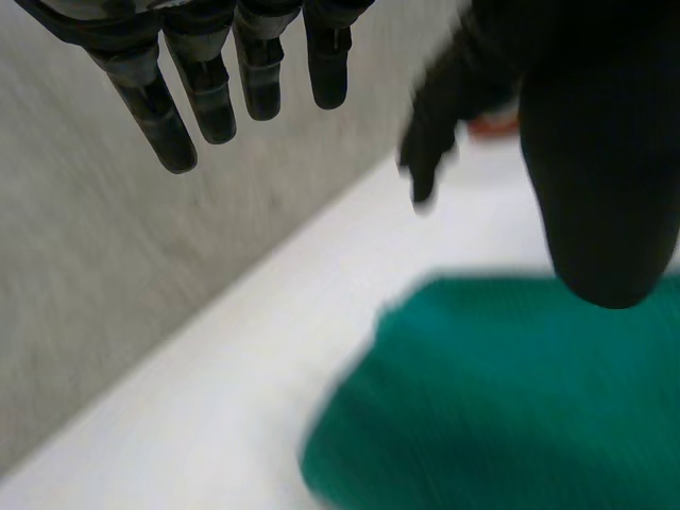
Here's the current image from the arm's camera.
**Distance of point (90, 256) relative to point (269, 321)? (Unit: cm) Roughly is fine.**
approximately 29 cm

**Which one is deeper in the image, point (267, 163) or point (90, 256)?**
point (267, 163)

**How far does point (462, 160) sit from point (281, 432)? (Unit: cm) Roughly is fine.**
approximately 46 cm

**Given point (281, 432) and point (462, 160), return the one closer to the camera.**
point (281, 432)

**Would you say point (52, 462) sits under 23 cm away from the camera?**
no

